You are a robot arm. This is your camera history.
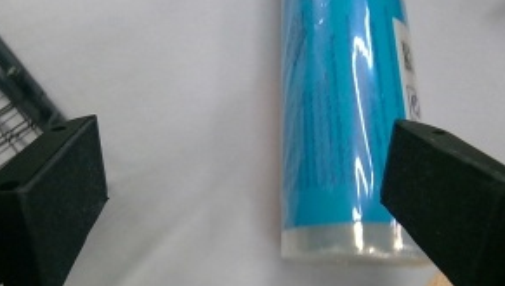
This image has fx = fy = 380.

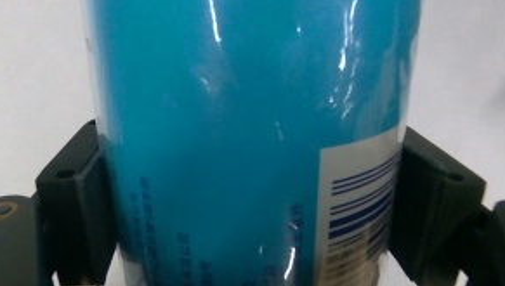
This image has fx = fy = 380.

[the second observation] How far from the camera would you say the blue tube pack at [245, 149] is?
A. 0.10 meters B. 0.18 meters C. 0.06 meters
C.
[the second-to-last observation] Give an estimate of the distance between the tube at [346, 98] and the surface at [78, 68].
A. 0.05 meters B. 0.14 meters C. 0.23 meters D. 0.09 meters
B.
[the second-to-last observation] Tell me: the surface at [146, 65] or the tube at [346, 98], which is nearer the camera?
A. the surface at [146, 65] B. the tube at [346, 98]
B.
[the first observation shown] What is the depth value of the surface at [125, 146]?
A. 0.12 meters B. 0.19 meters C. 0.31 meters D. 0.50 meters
B.
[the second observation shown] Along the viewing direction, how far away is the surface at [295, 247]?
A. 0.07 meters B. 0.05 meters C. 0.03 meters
A.
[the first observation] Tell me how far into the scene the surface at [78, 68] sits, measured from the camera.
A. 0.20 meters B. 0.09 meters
A.
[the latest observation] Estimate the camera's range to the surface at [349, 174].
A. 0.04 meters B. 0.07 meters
B.
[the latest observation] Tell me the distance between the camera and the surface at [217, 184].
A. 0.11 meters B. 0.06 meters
B.
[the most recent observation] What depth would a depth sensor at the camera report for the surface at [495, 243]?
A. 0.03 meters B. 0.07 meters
B.
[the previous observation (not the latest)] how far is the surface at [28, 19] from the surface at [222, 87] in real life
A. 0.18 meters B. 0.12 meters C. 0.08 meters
B.
